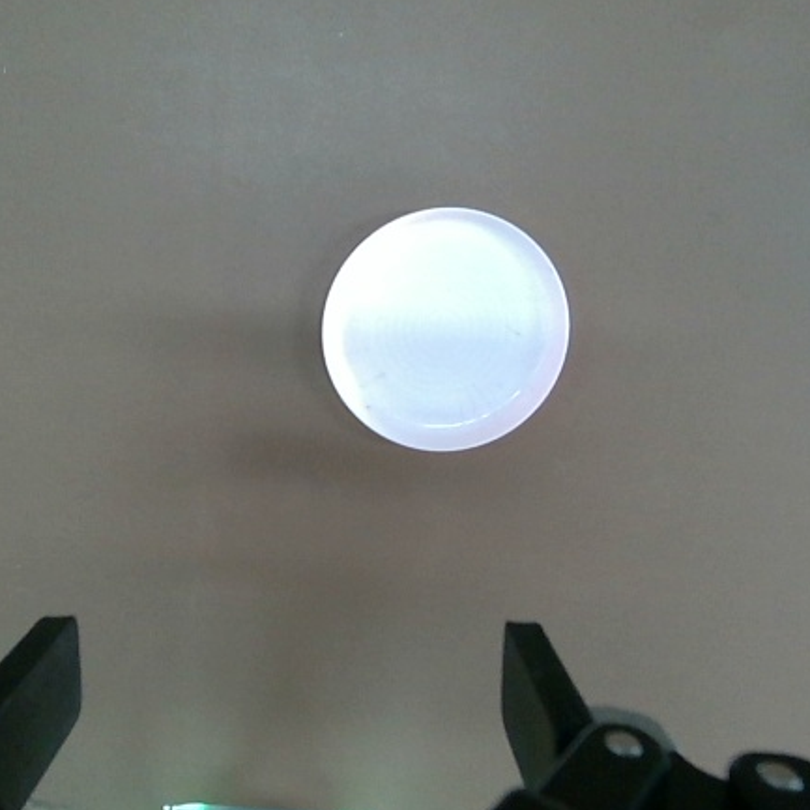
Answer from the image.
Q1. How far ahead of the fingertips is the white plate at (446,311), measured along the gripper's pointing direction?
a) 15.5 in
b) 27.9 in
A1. a)

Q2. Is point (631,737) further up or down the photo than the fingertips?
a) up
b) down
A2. b)

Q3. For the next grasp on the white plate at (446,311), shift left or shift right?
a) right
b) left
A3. a)

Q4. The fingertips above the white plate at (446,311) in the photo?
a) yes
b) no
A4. b)

